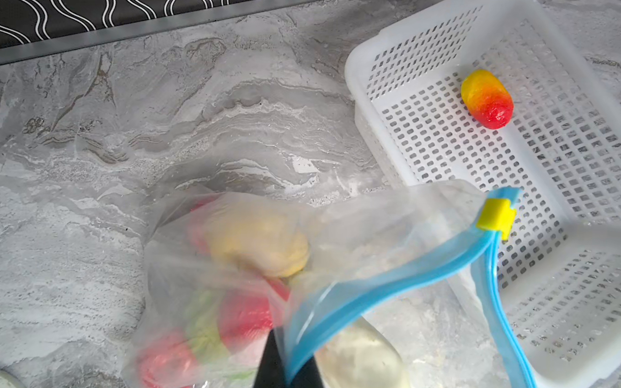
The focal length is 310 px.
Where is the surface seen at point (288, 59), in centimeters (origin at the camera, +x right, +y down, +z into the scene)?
(-3.2, -17.5, 41.3)

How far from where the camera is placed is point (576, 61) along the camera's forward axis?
1.172 feet

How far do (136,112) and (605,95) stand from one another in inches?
21.27

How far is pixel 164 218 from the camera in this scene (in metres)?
0.345

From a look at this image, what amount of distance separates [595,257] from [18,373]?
642 millimetres

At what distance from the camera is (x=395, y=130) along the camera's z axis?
0.414 m

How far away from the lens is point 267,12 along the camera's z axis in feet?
1.384

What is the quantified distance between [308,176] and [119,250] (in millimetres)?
229

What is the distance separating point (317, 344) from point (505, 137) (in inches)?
18.26

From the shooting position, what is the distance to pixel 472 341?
383 millimetres

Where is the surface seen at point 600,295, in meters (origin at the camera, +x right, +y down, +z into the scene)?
(0.296, 0.096, 0.343)

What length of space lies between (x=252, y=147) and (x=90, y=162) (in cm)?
18.8

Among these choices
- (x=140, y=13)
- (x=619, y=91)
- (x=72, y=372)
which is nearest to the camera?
(x=72, y=372)

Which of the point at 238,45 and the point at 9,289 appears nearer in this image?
the point at 9,289

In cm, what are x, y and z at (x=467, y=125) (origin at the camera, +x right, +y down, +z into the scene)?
(21.6, -9.1, 43.4)

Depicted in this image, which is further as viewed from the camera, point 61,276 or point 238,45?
point 238,45

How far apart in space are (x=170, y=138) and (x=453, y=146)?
370 mm

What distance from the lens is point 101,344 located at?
1.022ft

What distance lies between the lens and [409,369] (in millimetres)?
364

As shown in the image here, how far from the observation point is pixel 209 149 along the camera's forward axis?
1.212ft

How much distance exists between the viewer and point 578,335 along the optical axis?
314 mm

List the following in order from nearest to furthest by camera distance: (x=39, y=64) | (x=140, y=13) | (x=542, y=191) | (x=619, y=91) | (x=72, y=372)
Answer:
(x=72, y=372) < (x=39, y=64) < (x=140, y=13) < (x=542, y=191) < (x=619, y=91)

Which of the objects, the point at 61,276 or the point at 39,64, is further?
the point at 39,64
